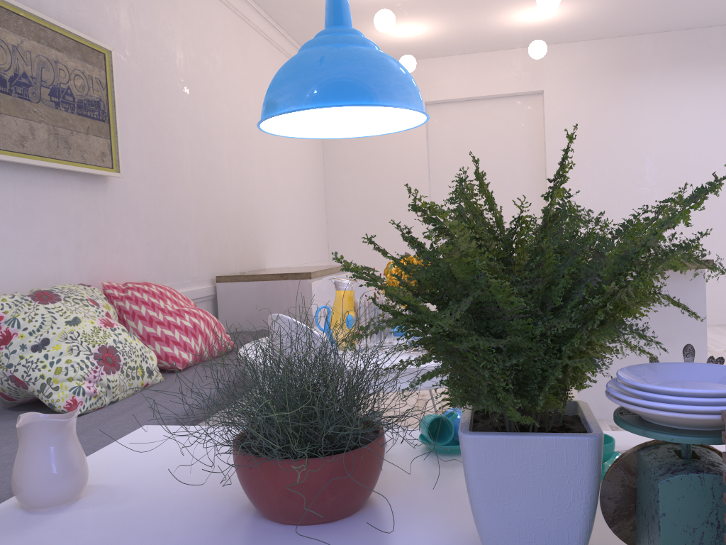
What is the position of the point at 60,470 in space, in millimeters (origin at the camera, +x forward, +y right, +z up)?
(1004, -483, -316)

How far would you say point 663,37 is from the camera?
20.4 feet

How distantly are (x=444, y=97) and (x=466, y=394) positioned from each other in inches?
247

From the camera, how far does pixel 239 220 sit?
467 cm

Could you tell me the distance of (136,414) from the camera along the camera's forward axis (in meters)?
2.11

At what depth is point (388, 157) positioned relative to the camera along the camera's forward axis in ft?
22.5

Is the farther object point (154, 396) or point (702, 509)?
point (154, 396)

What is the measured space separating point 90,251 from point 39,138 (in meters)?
0.60

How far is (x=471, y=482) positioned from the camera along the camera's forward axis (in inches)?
29.3

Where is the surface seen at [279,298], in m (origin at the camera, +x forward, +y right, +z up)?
(4.05, -0.54, -0.17)

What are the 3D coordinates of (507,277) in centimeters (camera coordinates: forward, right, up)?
(72, 17, -1)

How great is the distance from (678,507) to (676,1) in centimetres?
591

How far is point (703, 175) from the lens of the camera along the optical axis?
6222 millimetres

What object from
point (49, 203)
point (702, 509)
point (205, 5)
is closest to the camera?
point (702, 509)

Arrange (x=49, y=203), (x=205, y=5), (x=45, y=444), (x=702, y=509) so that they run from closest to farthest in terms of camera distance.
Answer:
(x=702, y=509)
(x=45, y=444)
(x=49, y=203)
(x=205, y=5)

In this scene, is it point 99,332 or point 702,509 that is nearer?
point 702,509

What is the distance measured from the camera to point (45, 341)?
2.18 meters

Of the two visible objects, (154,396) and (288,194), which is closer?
(154,396)

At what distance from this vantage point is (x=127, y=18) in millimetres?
3317

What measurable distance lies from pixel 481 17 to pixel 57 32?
3.89 meters

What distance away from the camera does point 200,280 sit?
401 cm

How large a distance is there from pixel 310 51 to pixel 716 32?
19.0 feet

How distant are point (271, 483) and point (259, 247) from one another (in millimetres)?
4230
